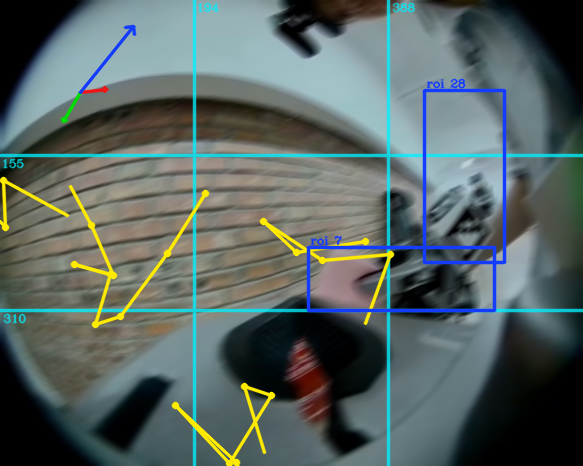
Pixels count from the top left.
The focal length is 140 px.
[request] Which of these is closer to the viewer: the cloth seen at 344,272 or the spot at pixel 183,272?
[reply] The cloth seen at 344,272.
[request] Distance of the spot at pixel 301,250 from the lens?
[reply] 0.526 metres.
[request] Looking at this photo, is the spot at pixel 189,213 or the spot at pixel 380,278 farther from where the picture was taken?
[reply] The spot at pixel 189,213.
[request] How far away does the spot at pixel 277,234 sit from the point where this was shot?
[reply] 0.473 metres.
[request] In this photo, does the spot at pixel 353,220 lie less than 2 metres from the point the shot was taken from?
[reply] Yes.
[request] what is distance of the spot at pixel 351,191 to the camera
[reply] 0.692 metres.
